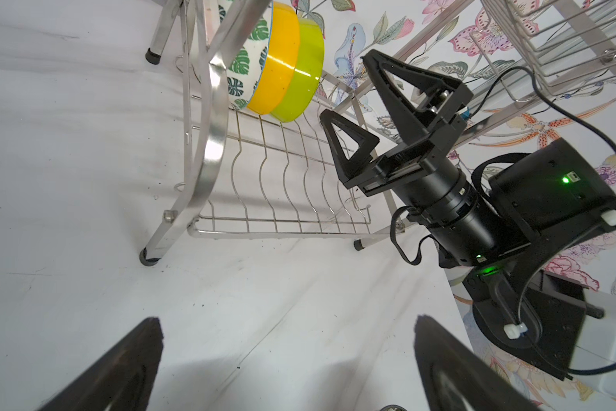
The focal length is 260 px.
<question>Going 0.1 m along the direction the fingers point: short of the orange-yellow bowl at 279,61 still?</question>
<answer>Yes</answer>
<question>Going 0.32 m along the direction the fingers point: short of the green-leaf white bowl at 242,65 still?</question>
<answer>No</answer>
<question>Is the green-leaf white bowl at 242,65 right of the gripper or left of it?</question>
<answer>Left</answer>
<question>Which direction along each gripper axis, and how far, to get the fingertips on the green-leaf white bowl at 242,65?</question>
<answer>Left 0.037 m, up 0.071 m, forward 0.185 m</answer>
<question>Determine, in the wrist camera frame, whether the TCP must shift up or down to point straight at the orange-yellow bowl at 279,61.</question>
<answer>Up</answer>
